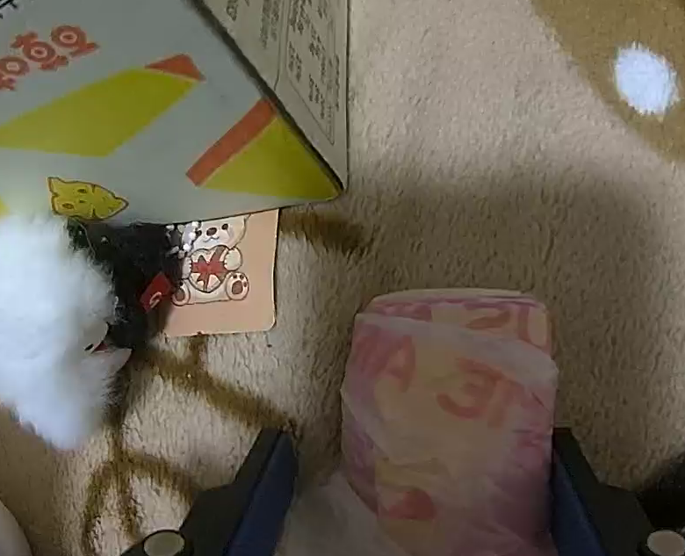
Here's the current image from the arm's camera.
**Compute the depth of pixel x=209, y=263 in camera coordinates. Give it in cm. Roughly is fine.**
I'd estimate 15 cm.

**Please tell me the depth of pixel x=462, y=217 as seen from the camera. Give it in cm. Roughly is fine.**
It's 13 cm away.

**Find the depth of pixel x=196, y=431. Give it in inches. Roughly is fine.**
5 in, roughly.

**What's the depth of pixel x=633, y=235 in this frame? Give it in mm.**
116 mm from the camera.

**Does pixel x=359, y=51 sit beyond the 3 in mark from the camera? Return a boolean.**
true

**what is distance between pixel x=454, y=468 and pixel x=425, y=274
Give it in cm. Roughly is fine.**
Straight line: 5 cm.

